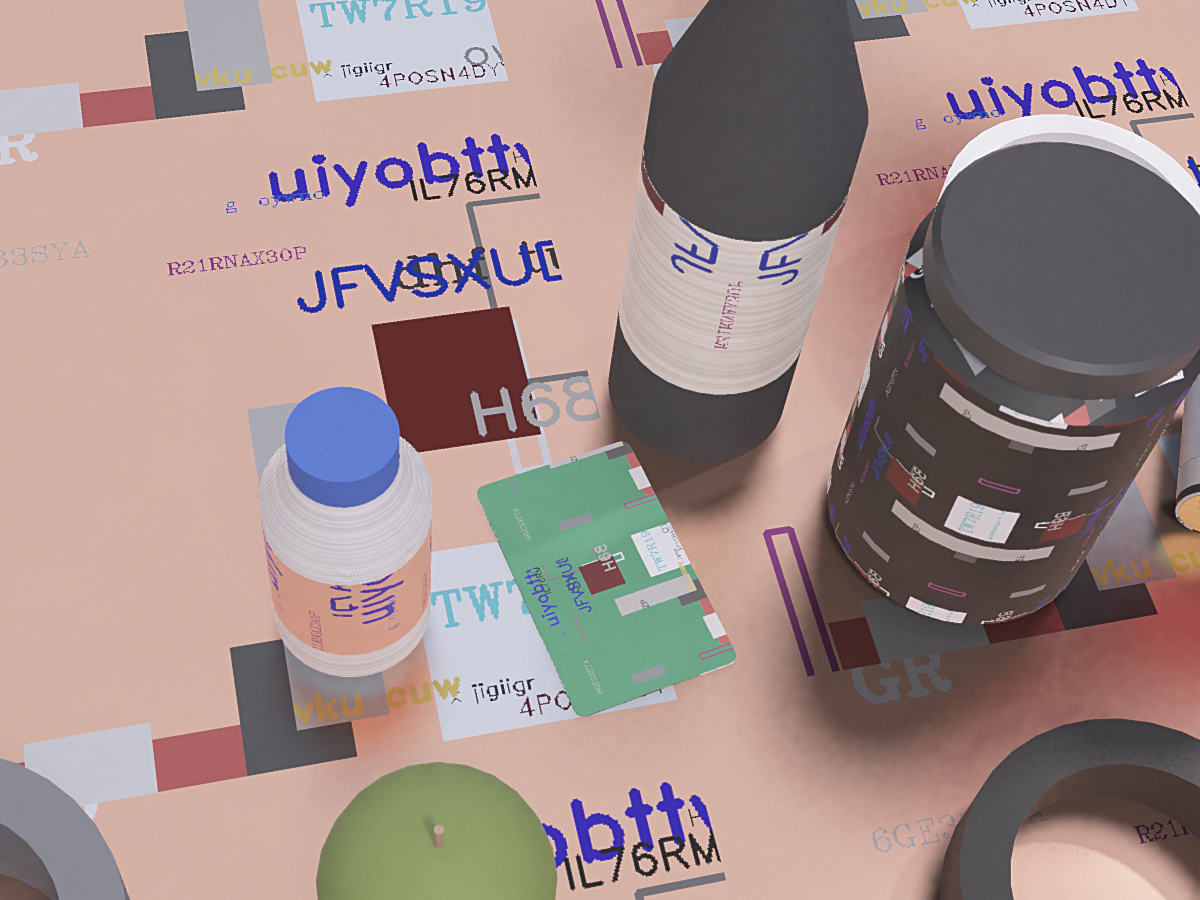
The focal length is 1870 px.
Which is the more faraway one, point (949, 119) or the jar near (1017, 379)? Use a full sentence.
Ranking point (949, 119) and the jar near (1017, 379) by depth, the farther comes out as point (949, 119).
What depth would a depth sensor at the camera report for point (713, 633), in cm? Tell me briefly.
The depth of point (713, 633) is 57.8 cm.
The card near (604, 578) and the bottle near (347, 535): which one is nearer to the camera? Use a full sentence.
The card near (604, 578) and the bottle near (347, 535) differ in depth, and the closer of them is the bottle.
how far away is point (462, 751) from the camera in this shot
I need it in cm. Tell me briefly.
Measured from the camera, point (462, 751) is 55.1 cm away.
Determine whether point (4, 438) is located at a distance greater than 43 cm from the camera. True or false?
True.
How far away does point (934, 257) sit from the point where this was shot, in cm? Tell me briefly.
The distance from the camera to point (934, 257) is 49.0 cm.
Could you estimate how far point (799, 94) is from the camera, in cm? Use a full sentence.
The estimated depth of point (799, 94) from the camera is 48.1 cm.
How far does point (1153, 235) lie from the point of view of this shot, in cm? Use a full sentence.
Seen from the camera, point (1153, 235) lies at a depth of 49.7 cm.
